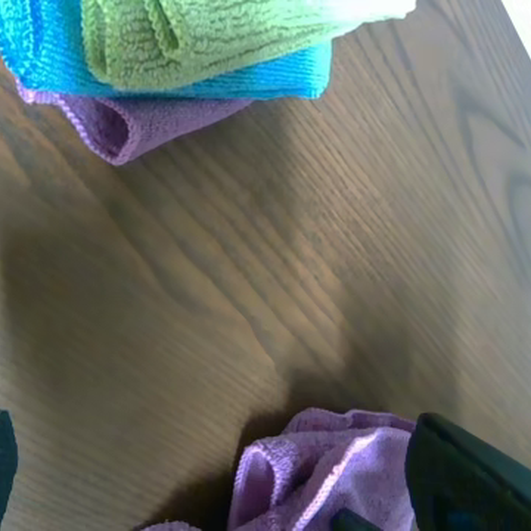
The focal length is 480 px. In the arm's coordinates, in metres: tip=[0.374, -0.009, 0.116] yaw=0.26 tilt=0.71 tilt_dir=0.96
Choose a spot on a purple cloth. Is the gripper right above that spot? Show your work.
Purple cloth: pixel (126, 126)
Going straight down, the gripper lands at: (38, 339)
Error right in the picture ≈ 0.030 m
Error up in the picture ≈ 0.088 m
Picture right, in the arm's axes = (cos(yaw), sin(yaw)) = (cos(0.26), sin(0.26)) = (0.966, 0.257)
Picture up, in the arm's axes = (-sin(yaw), cos(yaw)) = (-0.257, 0.966)
Move = error right * picture right + error up * picture up = 0.030 * (0.966, 0.257) + 0.088 * (-0.257, 0.966) = (0.006, 0.093) m
New position = tip + move = (0.374, -0.009) + (0.006, 0.093) = (0.380, 0.084) m
Length of the move = sqrt(0.006^2 + 0.093^2) = 0.093 m
Lined up (within 0.02 m)? 0.093 >= 0.02, so no
